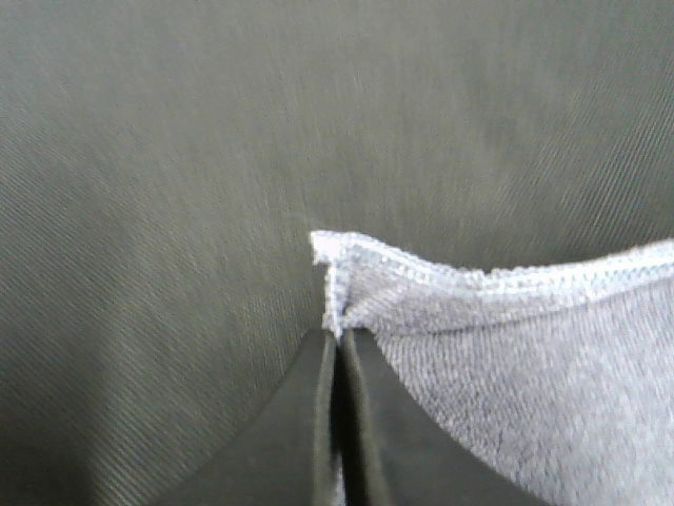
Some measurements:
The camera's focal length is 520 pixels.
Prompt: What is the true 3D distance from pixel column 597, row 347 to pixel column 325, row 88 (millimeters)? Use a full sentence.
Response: A straight line from pixel column 597, row 347 to pixel column 325, row 88 would be 166 millimeters long.

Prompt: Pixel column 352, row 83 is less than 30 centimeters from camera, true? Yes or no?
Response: Yes

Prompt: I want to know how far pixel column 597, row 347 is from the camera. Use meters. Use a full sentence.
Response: From where the picture was taken, pixel column 597, row 347 is about 0.171 meters away.

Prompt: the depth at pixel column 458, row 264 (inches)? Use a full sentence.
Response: Pixel column 458, row 264 has a depth from the camera of 7.8 inches.

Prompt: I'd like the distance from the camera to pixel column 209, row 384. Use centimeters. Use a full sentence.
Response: The range from the camera to pixel column 209, row 384 is 18.0 centimeters.

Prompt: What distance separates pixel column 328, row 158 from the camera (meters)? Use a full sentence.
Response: In camera coordinates, pixel column 328, row 158 has a depth of 0.233 meters.

